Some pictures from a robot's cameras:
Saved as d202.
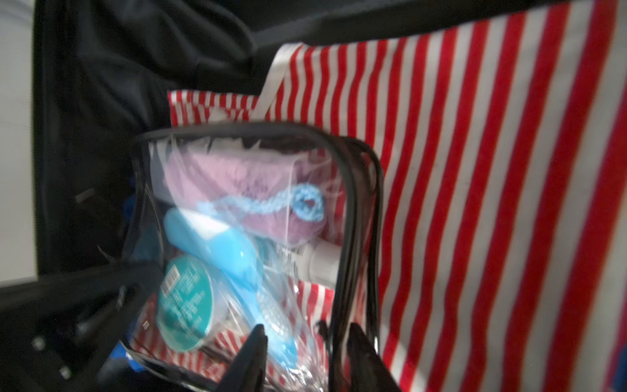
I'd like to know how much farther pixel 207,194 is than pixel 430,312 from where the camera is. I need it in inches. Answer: Pixel 207,194 is farther by 1.0in.
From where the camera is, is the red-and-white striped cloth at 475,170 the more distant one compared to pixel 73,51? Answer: nope
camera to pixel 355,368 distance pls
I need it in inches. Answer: The camera is 3.0in from pixel 355,368.
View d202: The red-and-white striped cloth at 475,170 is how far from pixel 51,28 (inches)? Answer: Somewhere around 10.7in.
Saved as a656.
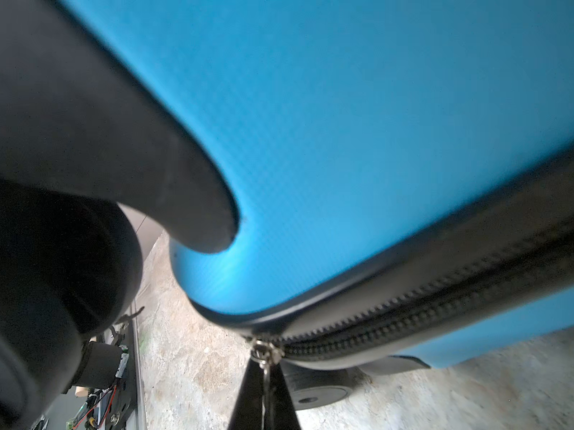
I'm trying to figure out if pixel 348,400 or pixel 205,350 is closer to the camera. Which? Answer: Pixel 348,400 is closest.
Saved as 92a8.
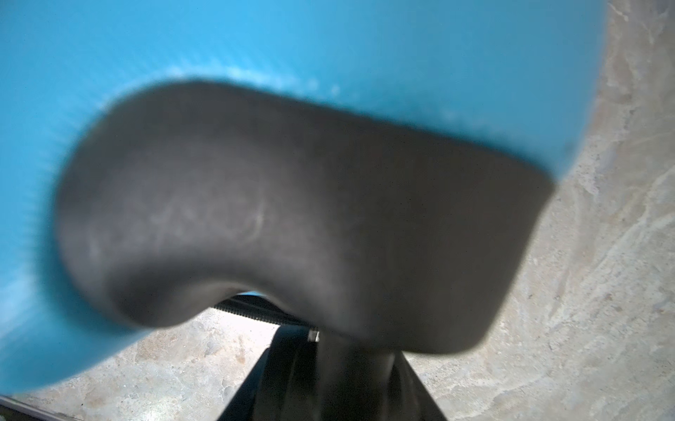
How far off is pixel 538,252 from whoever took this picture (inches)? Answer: 8.8in or so.
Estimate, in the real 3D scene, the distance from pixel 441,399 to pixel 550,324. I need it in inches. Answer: 5.0in
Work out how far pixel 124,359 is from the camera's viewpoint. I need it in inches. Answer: About 11.6in from the camera.
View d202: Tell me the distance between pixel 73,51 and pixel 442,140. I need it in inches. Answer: They're about 9.7in apart.
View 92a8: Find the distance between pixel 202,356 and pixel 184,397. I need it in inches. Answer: Somewhere around 2.2in.
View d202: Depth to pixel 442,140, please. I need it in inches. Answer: Close to 4.1in.
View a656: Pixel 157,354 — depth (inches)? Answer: Looks like 13.6in.
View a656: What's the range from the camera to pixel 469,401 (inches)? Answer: Maybe 5.2in.
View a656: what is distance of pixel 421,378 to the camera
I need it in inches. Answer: Looks like 5.8in.
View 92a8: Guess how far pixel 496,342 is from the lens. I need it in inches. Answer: Maybe 9.2in.
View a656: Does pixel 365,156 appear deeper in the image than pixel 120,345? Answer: nope
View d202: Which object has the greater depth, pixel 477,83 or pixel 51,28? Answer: Pixel 51,28 sits farther back.
